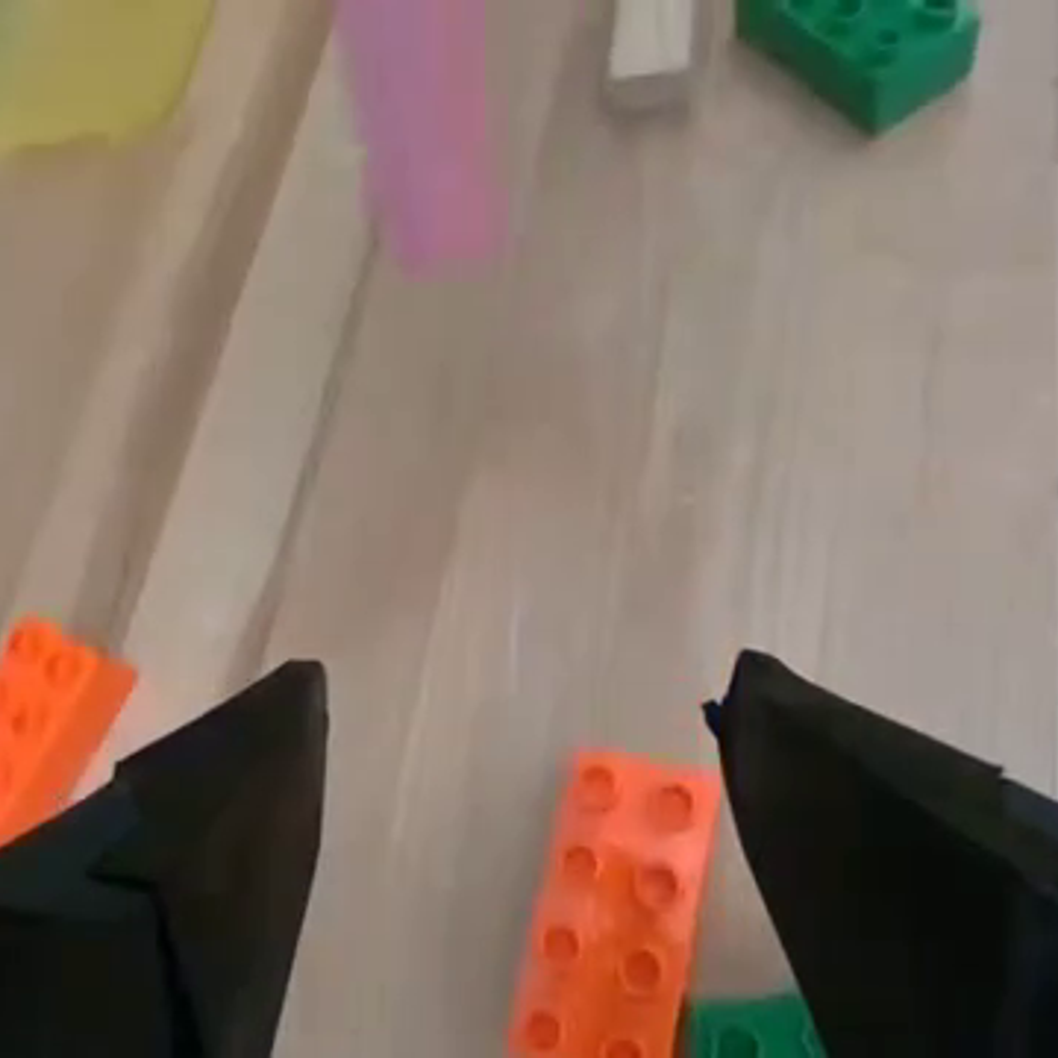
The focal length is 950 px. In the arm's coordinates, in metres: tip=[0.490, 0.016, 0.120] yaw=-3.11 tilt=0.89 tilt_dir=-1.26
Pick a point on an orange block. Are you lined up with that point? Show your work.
Orange block: pixel (618, 900)
Going straight down, the gripper lands at: (652, 838)
Error right in the image ≈ -0.007 m
Error up in the image ≈ -0.012 m
Image right, in the arm's axes = (cos(yaw), sin(yaw)) = (cos(-3.11), sin(-3.11)) = (-1.000, -0.032)
Image up, in the arm's axes = (-sin(yaw), cos(yaw)) = (0.032, -1.000)
Move = error right × image right + error up × image up = -0.007 × (-1.000, -0.032) + (-0.012) × (0.032, -1.000) = (0.007, 0.012) m
Goal = tip + move = (0.490, 0.016) + (0.007, 0.012) = (0.497, 0.028) m
Distance to move = √(0.007² + 0.012²) = 0.014 m
Lined up (within 0.02 m)? 0.014 < 0.02, so yes
